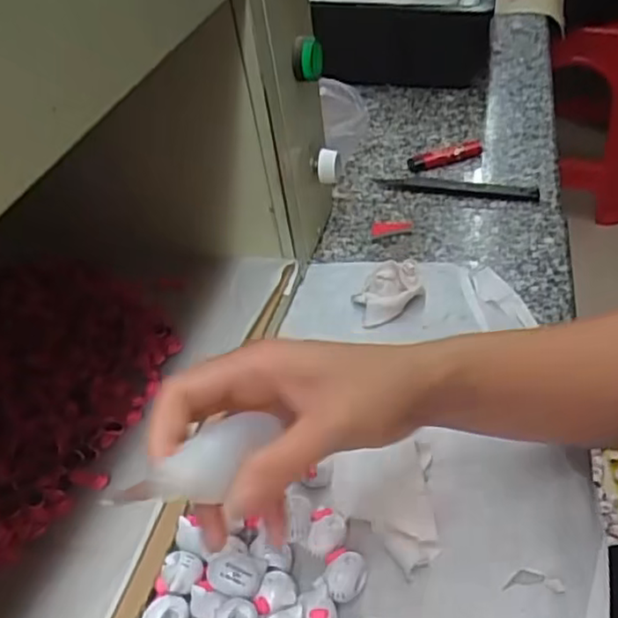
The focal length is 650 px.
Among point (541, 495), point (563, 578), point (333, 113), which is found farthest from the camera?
point (333, 113)

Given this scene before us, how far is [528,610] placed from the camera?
30.2 cm

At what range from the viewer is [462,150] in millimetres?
705

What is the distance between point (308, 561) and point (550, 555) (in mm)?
130

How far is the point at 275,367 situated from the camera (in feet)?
0.855

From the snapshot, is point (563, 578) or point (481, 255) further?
point (481, 255)

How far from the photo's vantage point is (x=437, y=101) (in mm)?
833

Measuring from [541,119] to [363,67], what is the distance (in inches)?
8.92

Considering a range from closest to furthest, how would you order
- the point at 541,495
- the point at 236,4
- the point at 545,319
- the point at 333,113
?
the point at 541,495, the point at 236,4, the point at 545,319, the point at 333,113

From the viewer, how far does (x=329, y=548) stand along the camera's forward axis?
33.1 centimetres

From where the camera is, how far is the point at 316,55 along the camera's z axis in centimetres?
50.6

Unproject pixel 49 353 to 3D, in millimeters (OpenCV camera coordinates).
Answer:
(-172, 32, 456)

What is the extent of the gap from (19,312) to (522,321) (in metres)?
0.364

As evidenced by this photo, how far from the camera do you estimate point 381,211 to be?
1.998 ft

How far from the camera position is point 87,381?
437 millimetres

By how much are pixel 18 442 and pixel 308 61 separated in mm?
336

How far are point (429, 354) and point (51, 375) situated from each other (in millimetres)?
270

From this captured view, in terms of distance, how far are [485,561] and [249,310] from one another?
0.245m

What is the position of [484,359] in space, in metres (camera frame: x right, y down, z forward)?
(0.082, 0.024, 0.293)

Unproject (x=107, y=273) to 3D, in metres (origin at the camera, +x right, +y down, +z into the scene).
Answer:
(-0.148, -0.025, 0.507)

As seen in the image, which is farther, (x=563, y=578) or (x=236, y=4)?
(x=236, y=4)

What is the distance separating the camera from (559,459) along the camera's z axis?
36.7 centimetres

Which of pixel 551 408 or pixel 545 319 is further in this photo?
pixel 545 319
